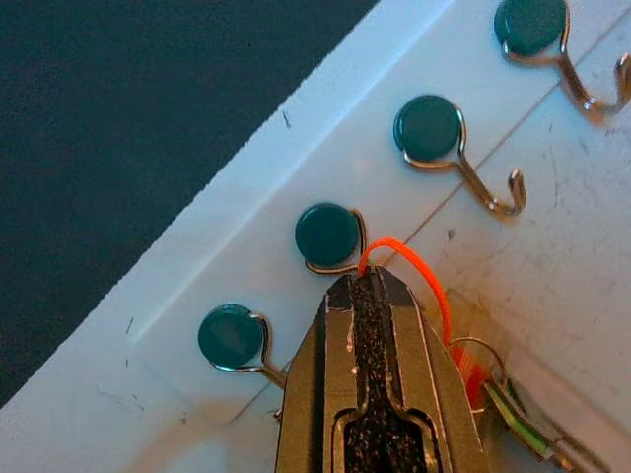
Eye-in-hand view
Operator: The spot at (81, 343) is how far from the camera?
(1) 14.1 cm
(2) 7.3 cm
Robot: (1)
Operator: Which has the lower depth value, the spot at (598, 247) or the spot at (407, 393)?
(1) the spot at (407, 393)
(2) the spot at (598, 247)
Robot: (1)
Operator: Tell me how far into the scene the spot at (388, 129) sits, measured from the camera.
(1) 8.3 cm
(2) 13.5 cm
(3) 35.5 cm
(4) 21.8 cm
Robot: (2)
